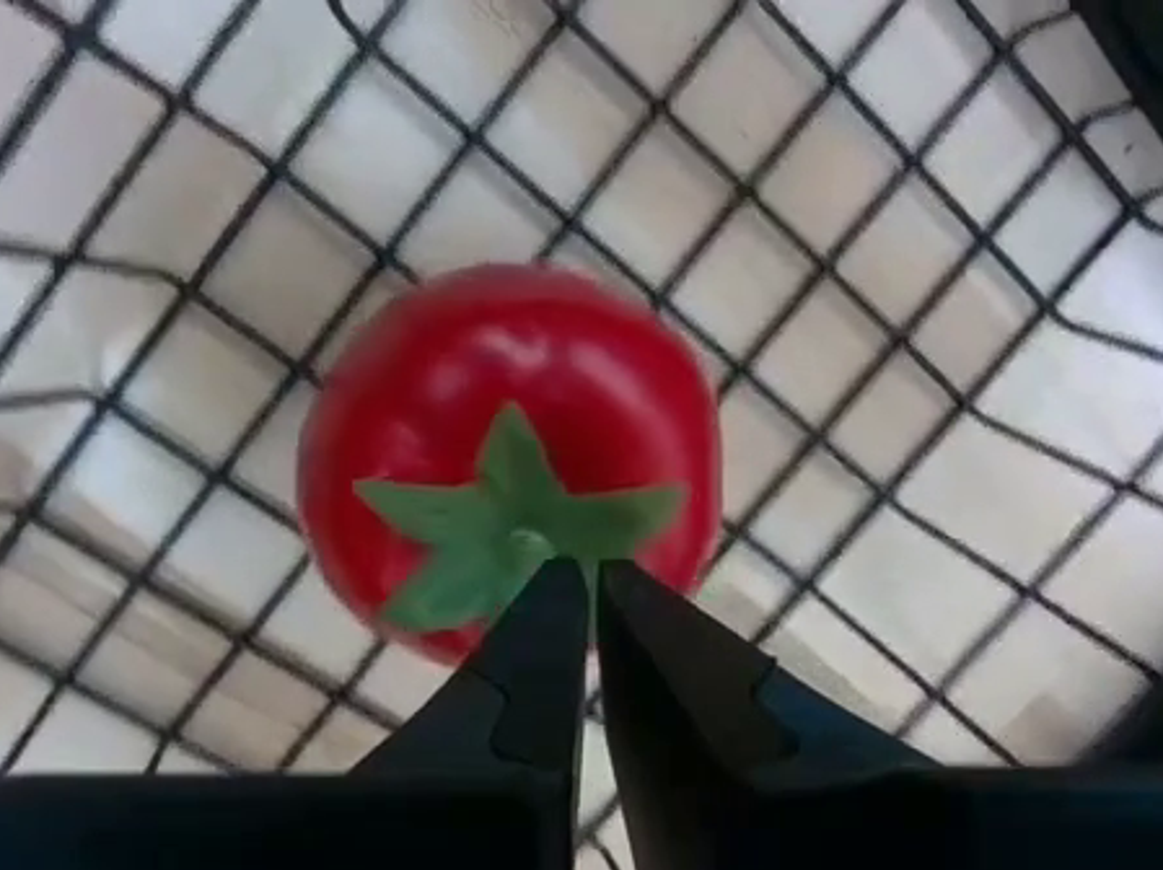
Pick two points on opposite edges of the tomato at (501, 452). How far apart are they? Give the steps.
Actual span ≈ 6.4 cm
Edge pixels: (301, 515), (709, 387)
Span in pixels = √((709 - 301)² + (515 - 387)²) = 428 px
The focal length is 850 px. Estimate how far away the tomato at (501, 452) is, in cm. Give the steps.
Distance = focal length × actual span / span in pixels = 850 × 6.4 / 428 = 12.7 cm
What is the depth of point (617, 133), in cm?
17.0
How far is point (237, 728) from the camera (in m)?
0.191
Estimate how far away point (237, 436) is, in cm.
17.4
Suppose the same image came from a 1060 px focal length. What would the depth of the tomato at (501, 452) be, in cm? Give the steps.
Distance = focal length × actual span / span in pixels = 1060 × 6.4 / 428 = 15.9 cm
